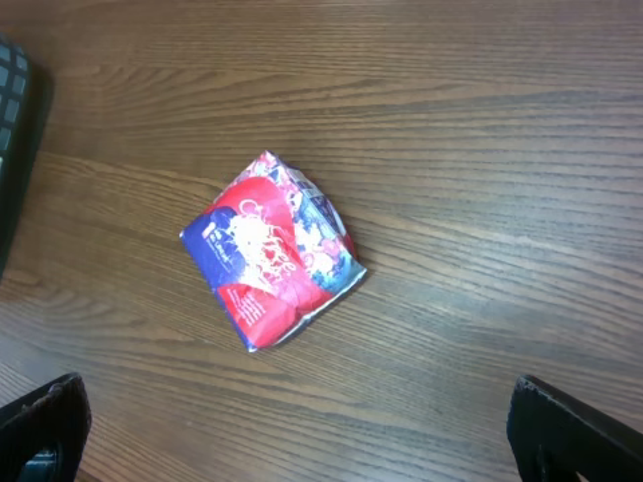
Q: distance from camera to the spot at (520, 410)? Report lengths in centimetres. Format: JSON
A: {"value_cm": 9.3}
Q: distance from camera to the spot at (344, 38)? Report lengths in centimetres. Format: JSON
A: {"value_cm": 42.2}
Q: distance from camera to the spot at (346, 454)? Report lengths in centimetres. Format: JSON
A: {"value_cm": 37.0}
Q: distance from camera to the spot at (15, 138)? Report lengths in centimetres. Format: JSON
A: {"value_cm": 52.8}
